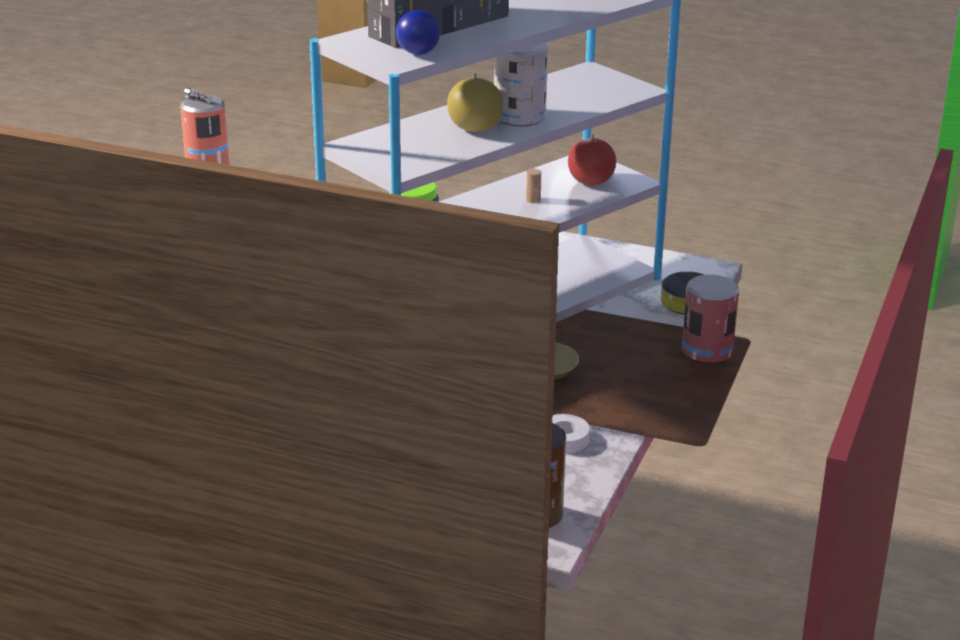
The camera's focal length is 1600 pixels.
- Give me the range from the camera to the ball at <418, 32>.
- Approx. 2.03 m
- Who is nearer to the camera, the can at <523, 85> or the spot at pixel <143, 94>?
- The can at <523, 85>
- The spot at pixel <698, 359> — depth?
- Approx. 2.29 m
